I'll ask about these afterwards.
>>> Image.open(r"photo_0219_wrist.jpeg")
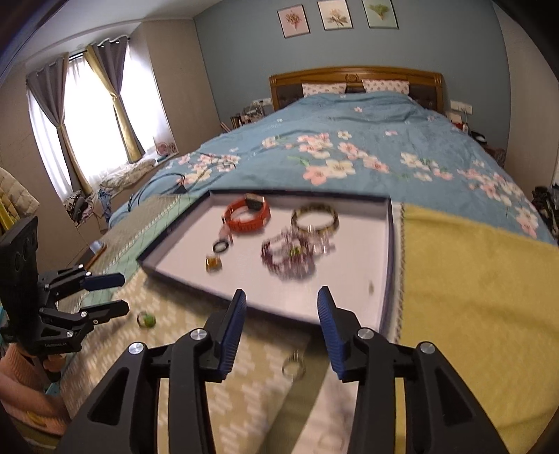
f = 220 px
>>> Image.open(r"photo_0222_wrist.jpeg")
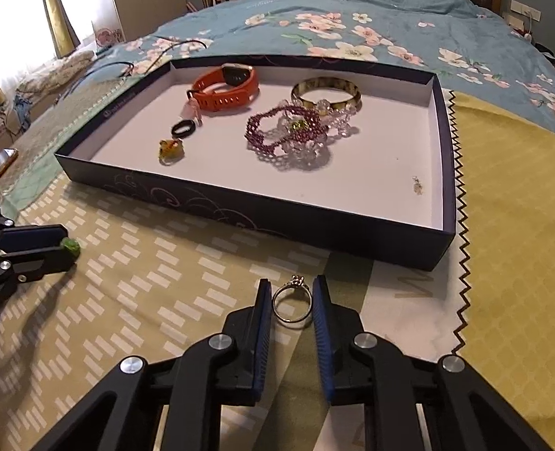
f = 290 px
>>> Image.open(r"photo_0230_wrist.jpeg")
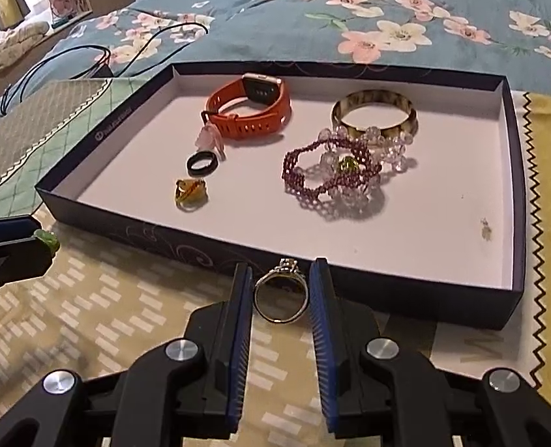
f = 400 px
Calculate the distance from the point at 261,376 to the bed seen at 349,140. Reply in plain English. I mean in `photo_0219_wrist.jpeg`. My estimate is 33.0 inches.
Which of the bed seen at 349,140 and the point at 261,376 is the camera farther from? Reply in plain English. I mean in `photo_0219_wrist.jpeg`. That would be the bed seen at 349,140.
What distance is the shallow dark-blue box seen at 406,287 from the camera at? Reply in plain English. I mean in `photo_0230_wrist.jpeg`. Estimated at 6.1 inches.
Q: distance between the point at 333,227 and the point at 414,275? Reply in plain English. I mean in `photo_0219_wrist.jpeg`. Estimated: 4.5 inches.
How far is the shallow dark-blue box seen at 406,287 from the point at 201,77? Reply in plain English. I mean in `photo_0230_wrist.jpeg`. ~11.1 inches
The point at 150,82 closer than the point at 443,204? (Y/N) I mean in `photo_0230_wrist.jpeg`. N
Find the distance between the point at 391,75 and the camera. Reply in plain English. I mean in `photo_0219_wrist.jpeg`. The depth is 51.8 inches.
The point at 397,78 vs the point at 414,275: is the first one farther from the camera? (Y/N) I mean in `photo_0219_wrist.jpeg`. Y
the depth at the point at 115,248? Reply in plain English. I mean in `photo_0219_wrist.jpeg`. It's roughly 13.5 inches from the lens.
